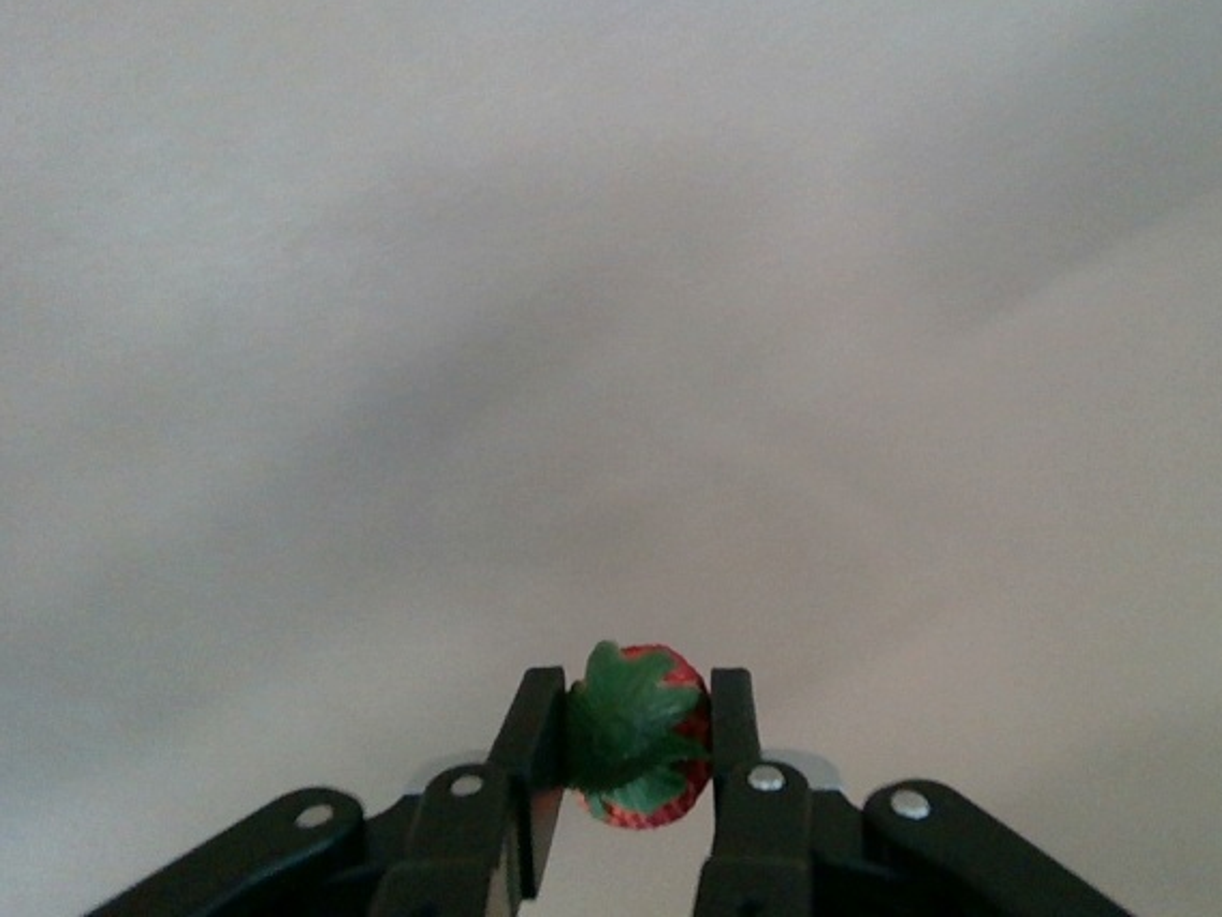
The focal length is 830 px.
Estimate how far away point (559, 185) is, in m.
0.28
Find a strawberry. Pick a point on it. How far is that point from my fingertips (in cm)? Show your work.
Where the fingertips would meet: at (638, 707), depth ≈ 16.4 cm
Strawberry: at (641, 703), depth ≈ 14.7 cm
Ahead = object depth − fingertip depth = 14.7 − 16.4 = -1.7 cm
Right of the fingertips ≈ 0.2 cm
Down from the fingertips ≈ -0.7 cm
Total distance = √(ahead² + right² + down²) = √((-1.7)² + 0.2² + (-0.7)²) = 1.8 cm
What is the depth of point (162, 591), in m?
0.34
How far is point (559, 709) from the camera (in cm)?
15.0
